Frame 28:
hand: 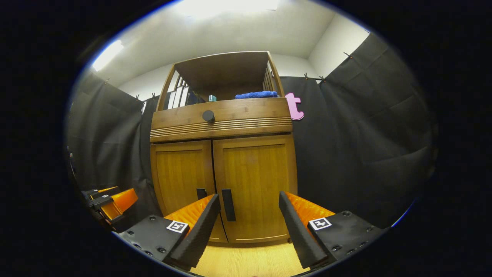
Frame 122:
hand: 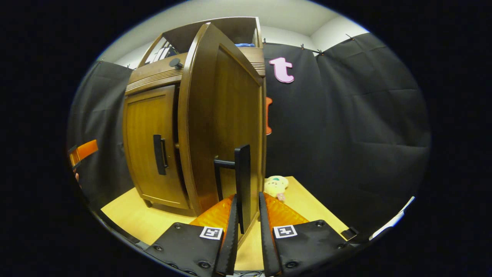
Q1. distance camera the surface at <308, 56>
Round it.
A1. Roughly 80 cm from the viewpoint.

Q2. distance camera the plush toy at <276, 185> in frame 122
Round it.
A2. Roughly 66 cm.

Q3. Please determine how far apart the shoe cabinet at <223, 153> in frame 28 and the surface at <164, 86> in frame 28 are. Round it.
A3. I'd say 54 cm.

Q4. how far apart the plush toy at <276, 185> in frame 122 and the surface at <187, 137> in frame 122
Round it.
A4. It's about 66 cm.

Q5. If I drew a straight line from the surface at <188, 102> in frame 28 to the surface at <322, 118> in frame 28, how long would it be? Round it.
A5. roughly 106 cm

